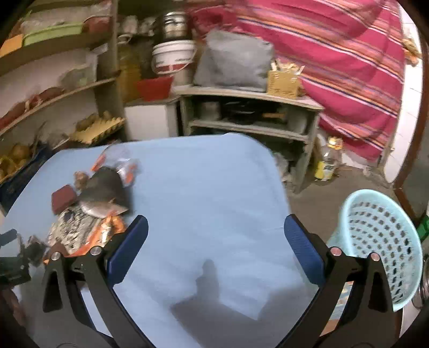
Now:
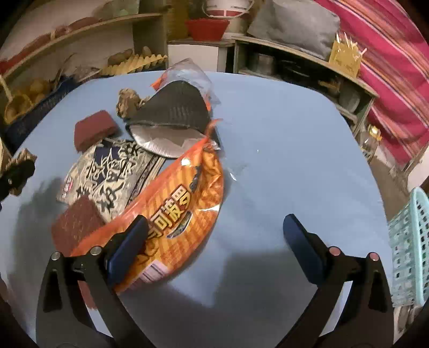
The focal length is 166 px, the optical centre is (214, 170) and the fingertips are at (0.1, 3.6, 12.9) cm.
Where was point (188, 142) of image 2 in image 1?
[112, 208]
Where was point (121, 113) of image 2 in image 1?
[78, 188]
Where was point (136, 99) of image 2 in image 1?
[85, 179]
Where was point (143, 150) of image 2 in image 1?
[88, 214]
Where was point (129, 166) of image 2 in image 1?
[81, 224]
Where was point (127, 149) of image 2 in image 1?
[80, 214]
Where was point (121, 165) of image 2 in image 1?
[77, 223]
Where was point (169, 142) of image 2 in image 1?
[100, 209]
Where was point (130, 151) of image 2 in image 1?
[82, 215]
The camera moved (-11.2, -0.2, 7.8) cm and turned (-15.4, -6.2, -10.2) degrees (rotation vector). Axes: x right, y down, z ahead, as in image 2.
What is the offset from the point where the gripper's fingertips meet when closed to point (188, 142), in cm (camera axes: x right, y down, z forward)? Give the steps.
In image 1: (112, 208)
Lens distortion: too large to triangulate
Estimated depth ≈ 16.1 cm
Right of the camera = (x - centre x) * depth / focal length = (188 - 214) * 16.1 / 166 = -2.5 cm
Down from the camera = (y - centre y) * depth / focal length = (142 - 170) * 16.1 / 166 = -2.7 cm
From the fingertips = (right, down, depth) - fingertips = (-2.5, -2.7, 16.1) - (0.1, 3.6, 12.9) = (-2.6, -6.3, 3.2) cm
If I closed now, would that point be between the fingertips? no
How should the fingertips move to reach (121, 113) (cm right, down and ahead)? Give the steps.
In image 1: (78, 188)
Lens distortion: too large to triangulate
Estimated depth ≈ 18.9 cm
Right of the camera ≈ -12.5 cm
Down from the camera ≈ -7.7 cm
From the fingertips = (right, down, depth) - fingertips = (-12.5, -7.7, 18.9) - (0.1, 3.6, 12.9) = (-12.6, -11.3, 6.0) cm
If I closed now, would that point be between the fingertips? no
